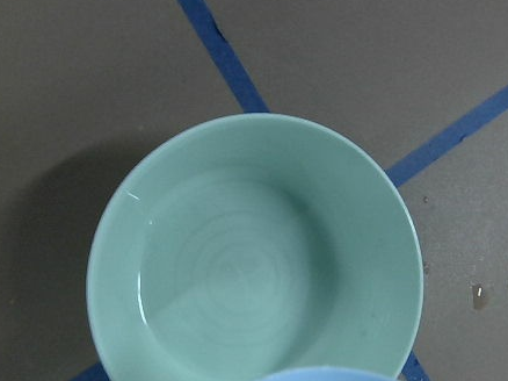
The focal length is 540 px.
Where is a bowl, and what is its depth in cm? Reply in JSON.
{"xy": [255, 251], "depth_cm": 22.3}
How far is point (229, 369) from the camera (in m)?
0.219
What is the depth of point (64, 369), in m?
0.207
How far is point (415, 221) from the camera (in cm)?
24.9
